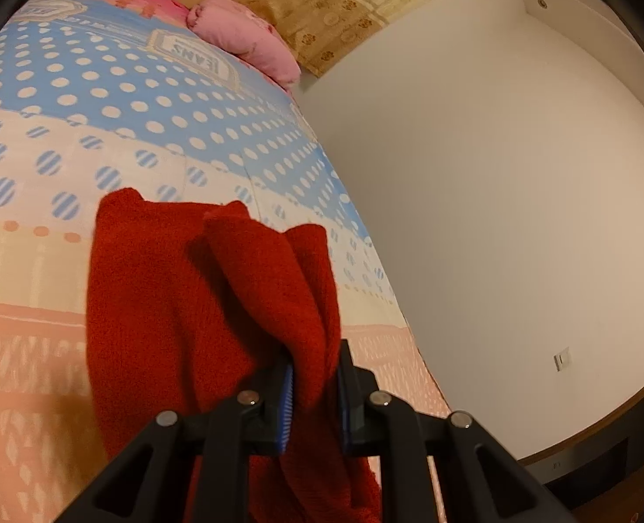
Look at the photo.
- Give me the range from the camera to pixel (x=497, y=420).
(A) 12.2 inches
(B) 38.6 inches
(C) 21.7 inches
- B
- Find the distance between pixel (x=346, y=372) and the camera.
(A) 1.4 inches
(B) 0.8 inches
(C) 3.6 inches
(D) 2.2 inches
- C
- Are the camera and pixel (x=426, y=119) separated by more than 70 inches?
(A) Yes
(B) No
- B
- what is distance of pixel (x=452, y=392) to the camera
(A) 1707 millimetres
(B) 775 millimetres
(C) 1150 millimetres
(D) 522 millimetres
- C
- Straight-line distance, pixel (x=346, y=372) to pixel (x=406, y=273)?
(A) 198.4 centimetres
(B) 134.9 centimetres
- B
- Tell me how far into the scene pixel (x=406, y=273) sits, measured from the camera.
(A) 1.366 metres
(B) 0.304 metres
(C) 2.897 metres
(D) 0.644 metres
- A
